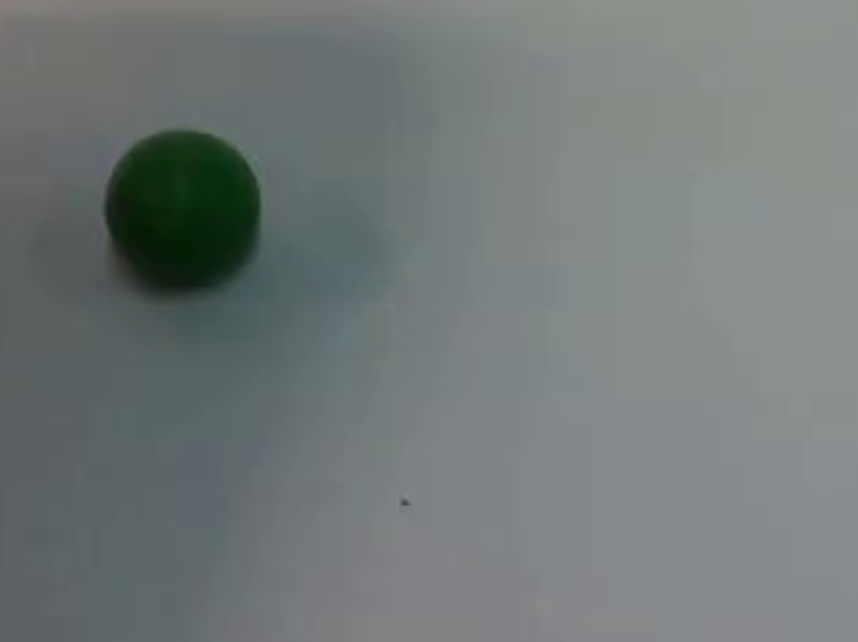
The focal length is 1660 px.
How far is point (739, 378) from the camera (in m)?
0.467
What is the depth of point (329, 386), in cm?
46.5
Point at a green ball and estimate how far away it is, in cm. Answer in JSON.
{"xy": [181, 195], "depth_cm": 46.1}
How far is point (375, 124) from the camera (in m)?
0.537
